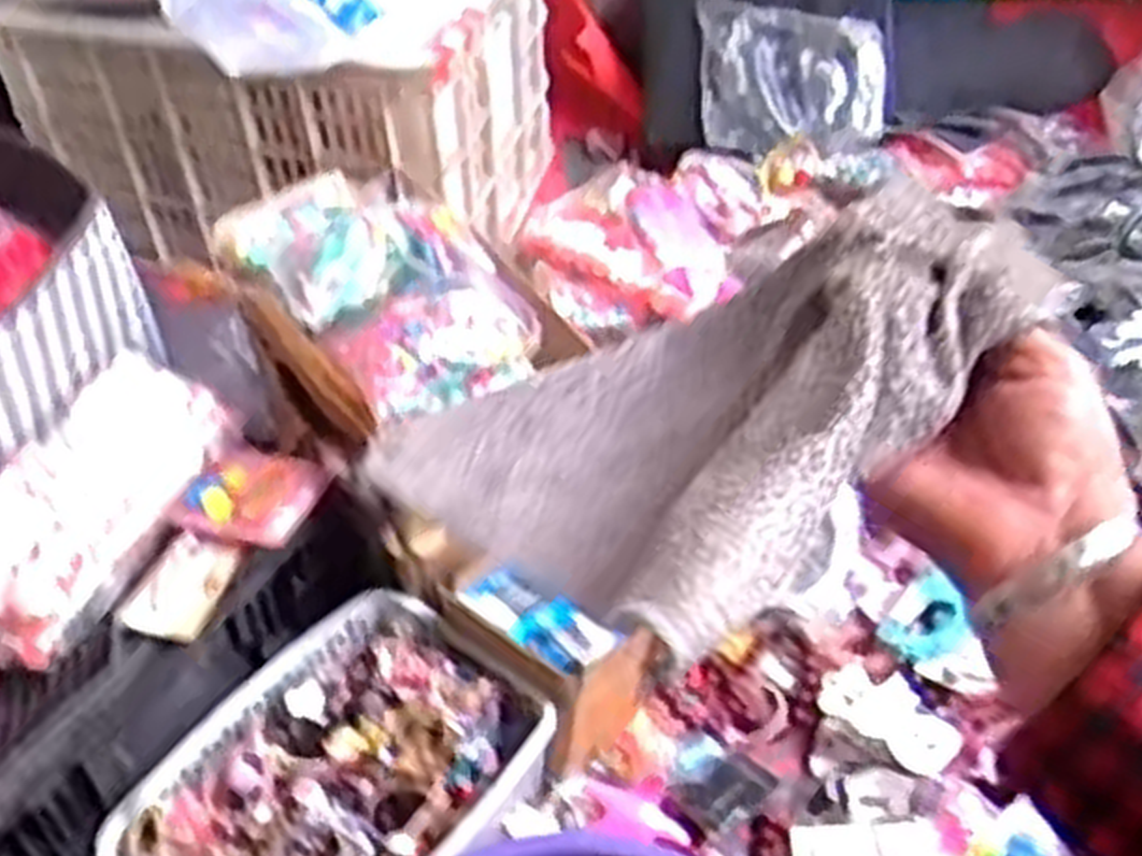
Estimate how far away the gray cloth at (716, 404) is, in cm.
44.7
